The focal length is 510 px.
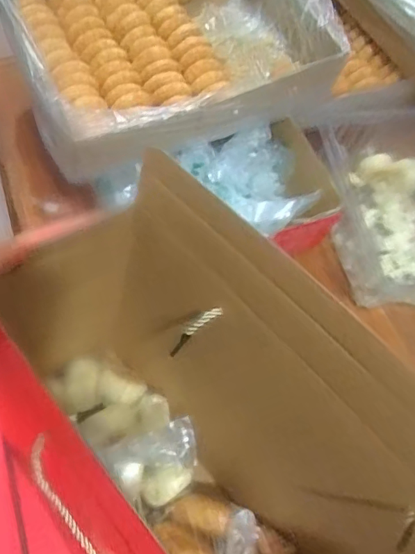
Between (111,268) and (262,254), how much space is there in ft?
0.52

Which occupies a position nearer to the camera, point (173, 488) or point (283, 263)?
point (283, 263)

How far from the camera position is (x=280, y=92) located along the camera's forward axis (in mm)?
735

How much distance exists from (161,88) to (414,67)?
50.2 centimetres

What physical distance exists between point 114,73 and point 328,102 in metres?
0.40

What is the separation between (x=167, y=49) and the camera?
75.1 centimetres

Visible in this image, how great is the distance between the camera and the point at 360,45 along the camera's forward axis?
39.35 inches

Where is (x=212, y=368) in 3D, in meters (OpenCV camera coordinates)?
(0.002, 0.086, 0.503)

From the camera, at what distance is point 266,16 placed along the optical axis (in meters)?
0.85

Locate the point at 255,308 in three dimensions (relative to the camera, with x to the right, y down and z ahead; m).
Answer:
(0.029, 0.019, 0.335)

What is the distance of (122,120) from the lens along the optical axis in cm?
63.9

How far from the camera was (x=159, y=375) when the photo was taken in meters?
0.54

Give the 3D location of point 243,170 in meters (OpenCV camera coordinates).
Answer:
(0.050, -0.159, 0.755)

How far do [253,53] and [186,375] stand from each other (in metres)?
0.59

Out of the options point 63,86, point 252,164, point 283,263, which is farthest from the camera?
point 252,164

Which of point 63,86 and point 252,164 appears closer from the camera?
point 63,86

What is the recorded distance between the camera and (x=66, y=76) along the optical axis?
0.68 metres

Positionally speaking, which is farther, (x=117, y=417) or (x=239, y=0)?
(x=239, y=0)

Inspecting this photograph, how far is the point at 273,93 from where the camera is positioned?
73.2 centimetres

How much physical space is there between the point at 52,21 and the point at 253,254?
63.7 centimetres

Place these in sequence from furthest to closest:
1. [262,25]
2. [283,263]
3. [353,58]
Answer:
[353,58]
[262,25]
[283,263]

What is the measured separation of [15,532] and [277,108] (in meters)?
0.65

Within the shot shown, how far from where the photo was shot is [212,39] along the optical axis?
833 mm
